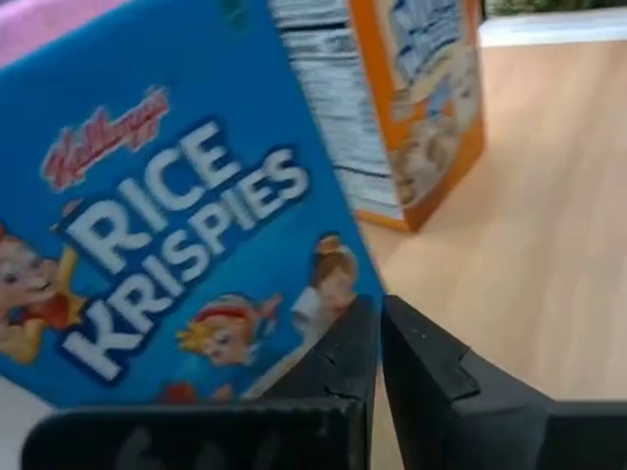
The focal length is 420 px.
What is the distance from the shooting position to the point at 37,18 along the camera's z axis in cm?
6.5

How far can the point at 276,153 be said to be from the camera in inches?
3.42

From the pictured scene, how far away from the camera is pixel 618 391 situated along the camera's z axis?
11.2cm

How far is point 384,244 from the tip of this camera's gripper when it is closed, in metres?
0.078

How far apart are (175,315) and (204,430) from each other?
0.051 metres

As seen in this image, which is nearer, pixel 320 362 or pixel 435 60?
pixel 320 362

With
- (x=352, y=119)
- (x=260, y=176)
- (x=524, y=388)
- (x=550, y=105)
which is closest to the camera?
(x=524, y=388)

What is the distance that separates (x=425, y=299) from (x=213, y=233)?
0.320 feet

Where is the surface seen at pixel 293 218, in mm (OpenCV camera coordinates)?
(-4, -4, 95)

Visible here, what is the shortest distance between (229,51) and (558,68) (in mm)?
233

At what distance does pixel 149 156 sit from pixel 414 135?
112mm

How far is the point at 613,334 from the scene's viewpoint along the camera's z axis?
0.403ft

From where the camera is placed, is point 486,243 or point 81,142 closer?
point 81,142

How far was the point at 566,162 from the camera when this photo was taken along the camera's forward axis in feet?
0.593

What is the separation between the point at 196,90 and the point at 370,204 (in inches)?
4.65

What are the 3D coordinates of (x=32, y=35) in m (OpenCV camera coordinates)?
(-0.040, -0.029, 0.063)

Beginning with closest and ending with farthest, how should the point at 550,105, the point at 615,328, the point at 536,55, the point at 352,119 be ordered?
the point at 615,328 → the point at 352,119 → the point at 550,105 → the point at 536,55

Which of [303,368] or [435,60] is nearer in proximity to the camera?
[303,368]

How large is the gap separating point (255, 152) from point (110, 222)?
0.029 meters

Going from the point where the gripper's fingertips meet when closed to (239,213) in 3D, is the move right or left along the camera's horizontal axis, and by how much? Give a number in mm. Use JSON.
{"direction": "left", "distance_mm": 32}

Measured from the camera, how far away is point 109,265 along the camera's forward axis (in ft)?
0.241

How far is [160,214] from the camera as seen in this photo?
0.077 meters

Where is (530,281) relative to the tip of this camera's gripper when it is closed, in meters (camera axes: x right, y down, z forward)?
(0.061, -0.004, 0.038)

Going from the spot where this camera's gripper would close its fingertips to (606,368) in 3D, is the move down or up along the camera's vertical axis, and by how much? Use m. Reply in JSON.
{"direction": "down", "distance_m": 0.019}

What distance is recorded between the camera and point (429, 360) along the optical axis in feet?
0.225

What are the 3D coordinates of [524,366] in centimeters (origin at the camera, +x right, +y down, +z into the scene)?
(6.5, 4.1, 12.6)

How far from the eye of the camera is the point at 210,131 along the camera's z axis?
0.256 feet
